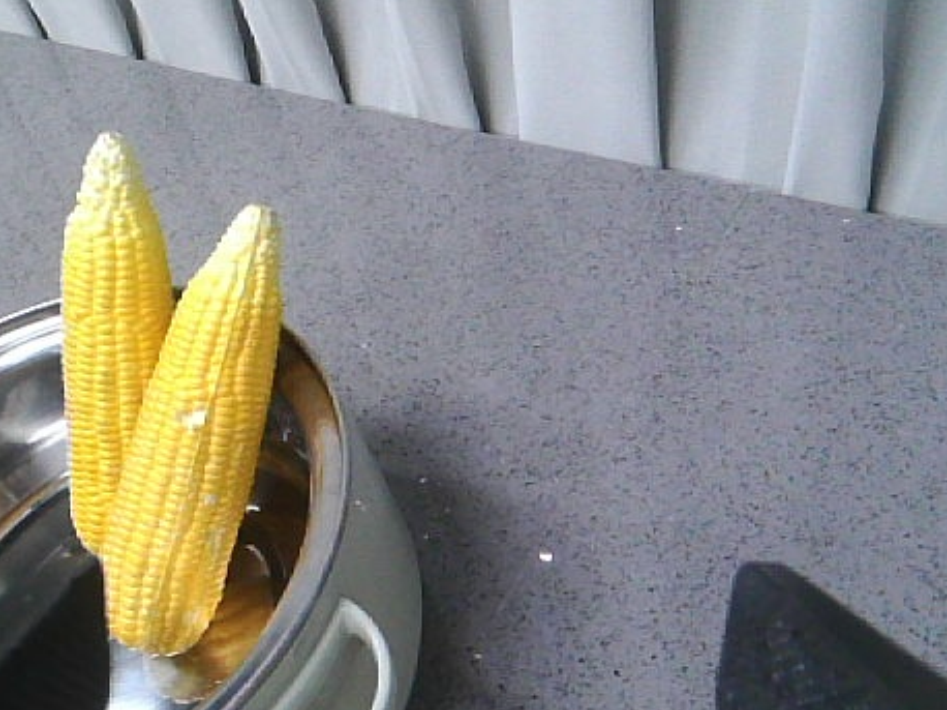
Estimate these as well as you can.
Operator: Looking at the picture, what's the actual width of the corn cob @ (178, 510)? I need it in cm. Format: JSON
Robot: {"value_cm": 4.7}
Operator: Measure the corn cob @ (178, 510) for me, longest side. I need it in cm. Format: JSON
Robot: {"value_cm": 17.5}
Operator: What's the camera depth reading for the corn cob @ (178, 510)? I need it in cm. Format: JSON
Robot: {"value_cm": 38.2}
